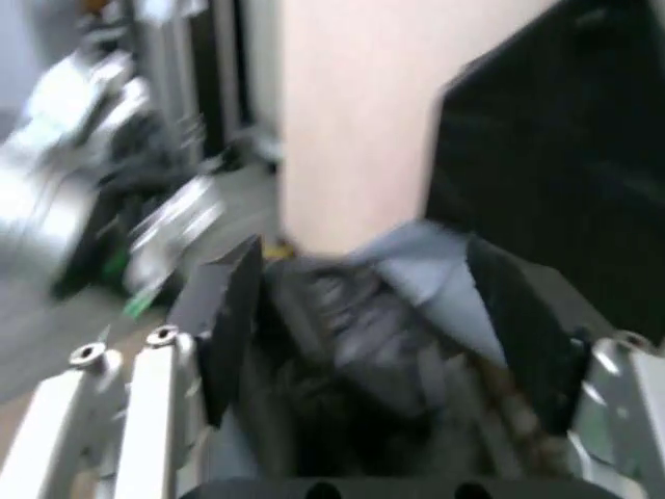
Q1. Would you say the spot at pixel (x=301, y=151) or the spot at pixel (x=200, y=30) is farther from the camera?
A1. the spot at pixel (x=200, y=30)

Q2. distance from the spot at pixel (x=200, y=30) to the spot at pixel (x=227, y=62)?
A2. 111mm

Q3. Measure the spot at pixel (x=405, y=103) to the spot at pixel (x=348, y=56), straight line.
A3. 147mm

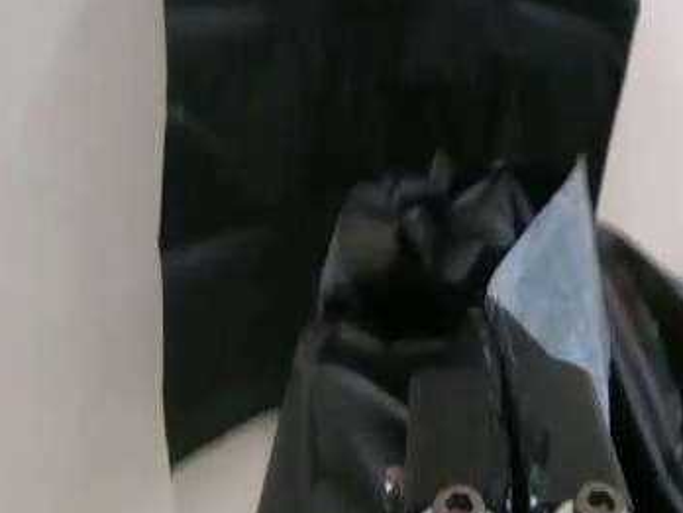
Q4. Would you say the spot at pixel (x=258, y=81) or the spot at pixel (x=57, y=470) is farther from the camera?
A4. the spot at pixel (x=57, y=470)

Q5. distance from the spot at pixel (x=530, y=154) to the spot at pixel (x=183, y=496)?
A5. 303mm

Q6. Measure the spot at pixel (x=0, y=20) to the spot at pixel (x=328, y=113), straight line.
A6. 169mm

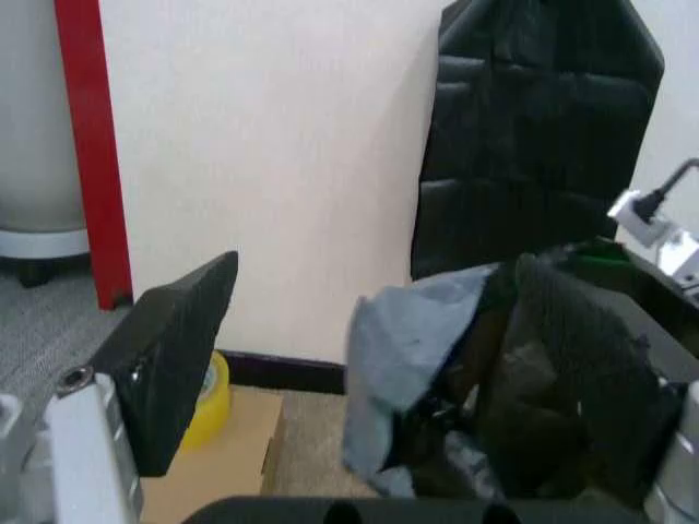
Q7. Would you say the spot at pixel (x=42, y=102) or the spot at pixel (x=304, y=304) is farther from the camera?
A7. the spot at pixel (x=42, y=102)

Q8. distance from the spot at pixel (x=166, y=234) to the spot at pixel (x=300, y=397)?
A8. 312mm

Q9. Measure the spot at pixel (x=42, y=102) to the spot at pixel (x=342, y=112), straight line.
A9. 654mm

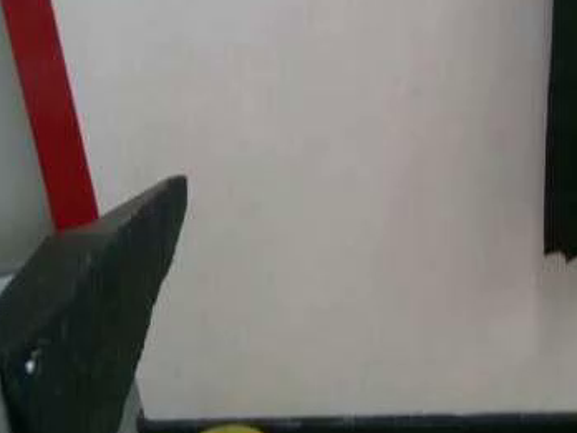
Q10. Would you say the spot at pixel (x=126, y=32) or the spot at pixel (x=173, y=332) is farther from the camera?
A10. the spot at pixel (x=173, y=332)

Q11. distance from the spot at pixel (x=352, y=266) to the spot at pixel (x=135, y=156)?
A11. 236mm

Q12. Measure the spot at pixel (x=126, y=32) to the spot at pixel (x=455, y=304), straight line.
A12. 373mm

